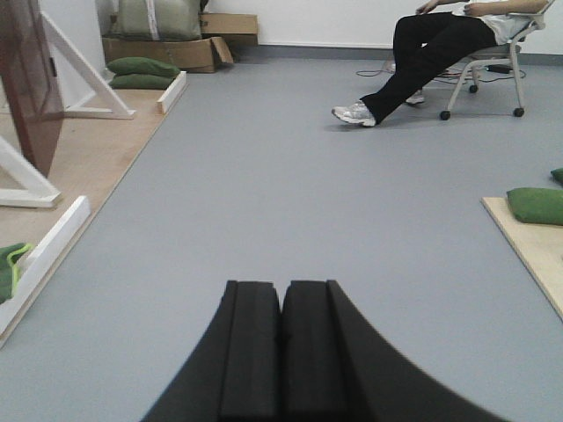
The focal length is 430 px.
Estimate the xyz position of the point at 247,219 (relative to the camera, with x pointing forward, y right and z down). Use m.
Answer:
(1.735, -0.135, 0.093)

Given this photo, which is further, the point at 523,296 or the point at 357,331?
the point at 523,296

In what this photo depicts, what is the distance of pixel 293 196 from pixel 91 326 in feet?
3.119

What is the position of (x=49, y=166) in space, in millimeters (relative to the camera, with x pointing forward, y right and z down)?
(2031, -1073, -137)

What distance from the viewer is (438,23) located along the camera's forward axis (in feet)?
9.013

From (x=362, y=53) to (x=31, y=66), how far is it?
9.072 ft

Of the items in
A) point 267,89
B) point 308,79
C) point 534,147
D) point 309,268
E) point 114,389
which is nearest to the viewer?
point 114,389

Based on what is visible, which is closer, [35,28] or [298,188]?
[298,188]

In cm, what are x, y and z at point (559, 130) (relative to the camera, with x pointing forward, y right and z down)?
(260.8, 165.0, -39.0)

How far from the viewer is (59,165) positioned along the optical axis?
81.15 inches

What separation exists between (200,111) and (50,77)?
32.93 inches

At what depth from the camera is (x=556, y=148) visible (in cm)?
238.4

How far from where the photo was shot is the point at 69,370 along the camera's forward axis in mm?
1123

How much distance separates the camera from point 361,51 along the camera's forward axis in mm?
3887

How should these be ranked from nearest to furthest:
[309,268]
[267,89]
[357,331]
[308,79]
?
[357,331]
[309,268]
[267,89]
[308,79]

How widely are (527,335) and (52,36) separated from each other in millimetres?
2538

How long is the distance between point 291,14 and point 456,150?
2114 mm

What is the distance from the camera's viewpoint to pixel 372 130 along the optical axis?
2.548 meters

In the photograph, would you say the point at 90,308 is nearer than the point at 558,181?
Yes

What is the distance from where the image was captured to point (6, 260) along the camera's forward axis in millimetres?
1232

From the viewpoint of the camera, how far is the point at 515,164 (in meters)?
2.206

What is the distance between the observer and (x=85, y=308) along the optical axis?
1312mm

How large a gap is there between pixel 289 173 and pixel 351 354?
1.975 m
